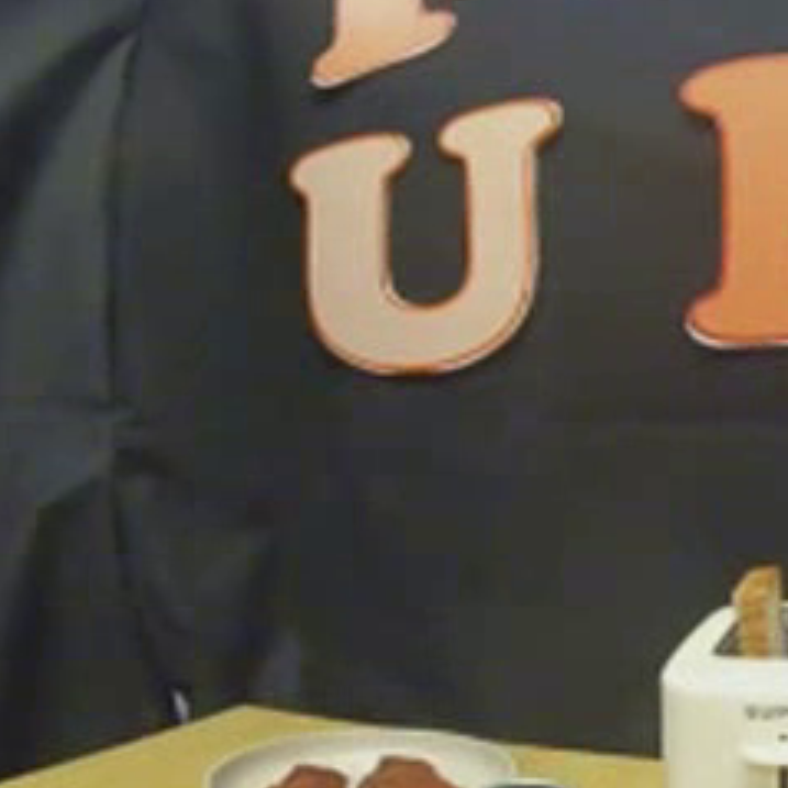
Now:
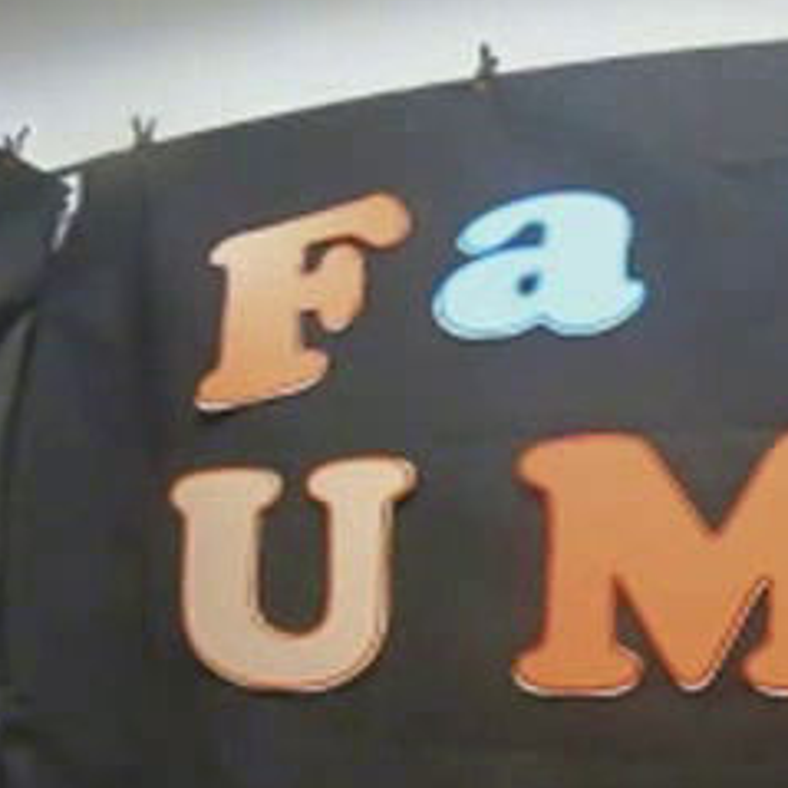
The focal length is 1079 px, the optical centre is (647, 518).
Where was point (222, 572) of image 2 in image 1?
[350, 248]
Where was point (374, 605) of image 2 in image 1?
[521, 260]
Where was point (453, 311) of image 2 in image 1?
out of view
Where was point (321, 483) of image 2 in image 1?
[455, 136]
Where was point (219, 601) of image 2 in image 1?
[347, 281]
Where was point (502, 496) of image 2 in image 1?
[665, 127]
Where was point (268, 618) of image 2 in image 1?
[402, 291]
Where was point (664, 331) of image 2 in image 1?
out of view
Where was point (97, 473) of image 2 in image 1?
[210, 174]
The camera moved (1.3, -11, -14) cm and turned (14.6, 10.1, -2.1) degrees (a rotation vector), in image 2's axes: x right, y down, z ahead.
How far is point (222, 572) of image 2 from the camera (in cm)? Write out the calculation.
Same point in image 1: (350, 248)
Lens distortion: too large to triangulate
Depth by eye ≈ 108.8 cm
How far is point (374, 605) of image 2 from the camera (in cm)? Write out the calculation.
Same point in image 1: (521, 260)
Lens distortion: too large to triangulate
Depth by eye ≈ 104.1 cm
